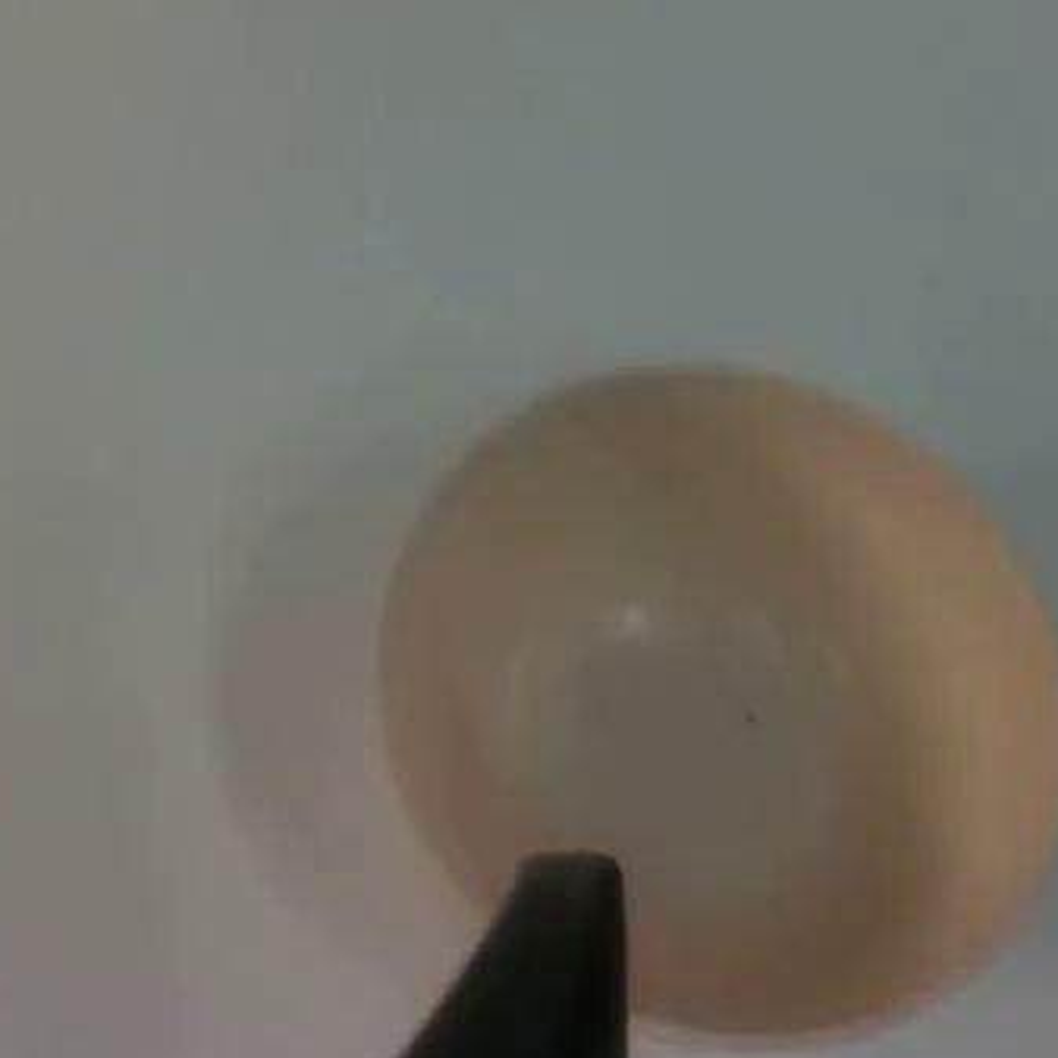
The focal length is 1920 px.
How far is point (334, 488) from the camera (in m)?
0.46
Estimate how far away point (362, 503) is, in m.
0.46
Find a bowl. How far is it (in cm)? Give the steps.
Pixel: (723, 698)
Endpoints: (427, 503), (1035, 892)
Apparent size = sqrt((1035 - 427)^2 + (892 - 503)^2) = 722 px
True size: about 16.2 cm
Distance = focal length * true size / apparent size = 1920 * 16.2 / 722 = 43.1 cm
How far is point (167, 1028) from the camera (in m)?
0.40
